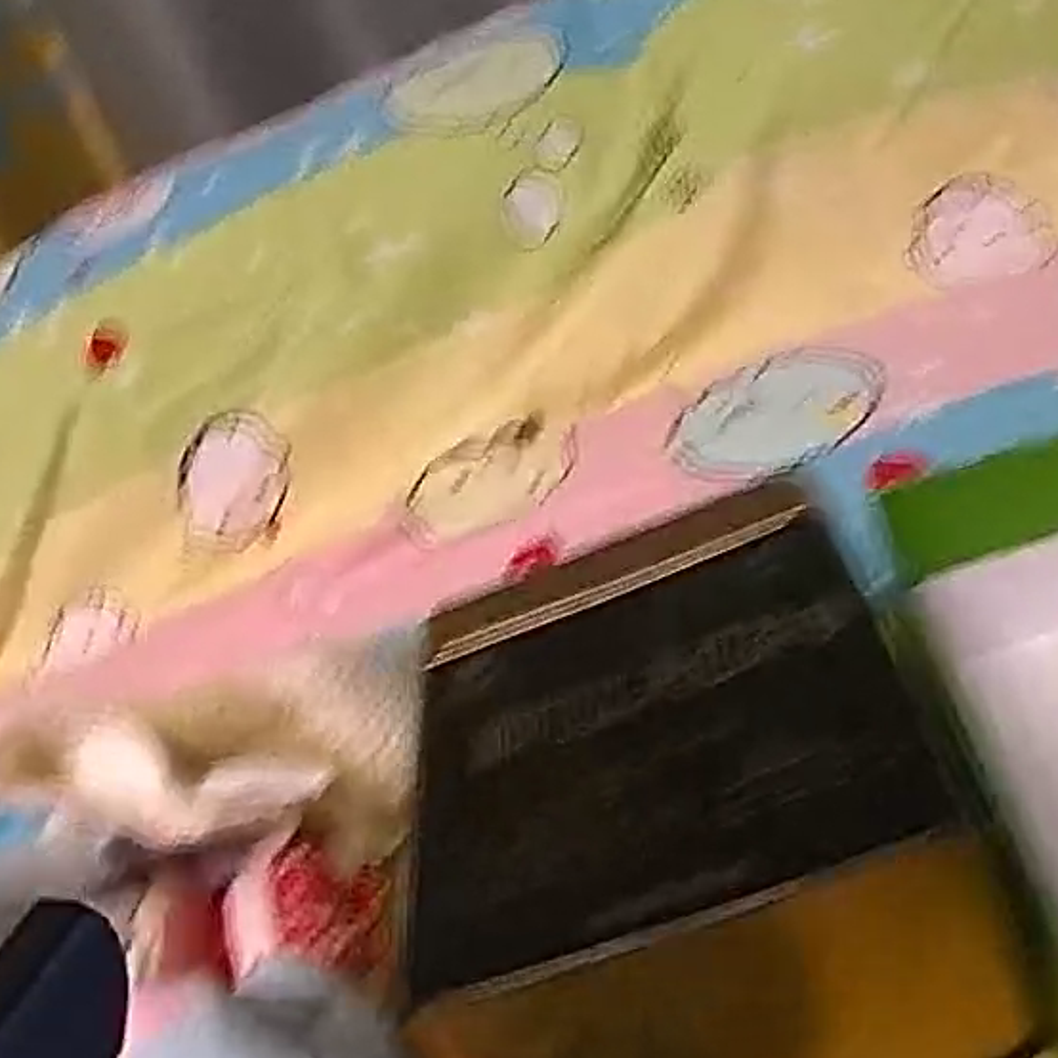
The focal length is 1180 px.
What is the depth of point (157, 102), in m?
0.933
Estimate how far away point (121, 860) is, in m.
0.316
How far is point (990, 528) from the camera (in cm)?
33.7
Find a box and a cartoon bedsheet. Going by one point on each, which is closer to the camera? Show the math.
Box: at (711, 909), depth: about 20.9 cm
Cartoon bedsheet: at (869, 193), depth: about 60.2 cm
Comparison: 20.9 < 60.2
Closer: box
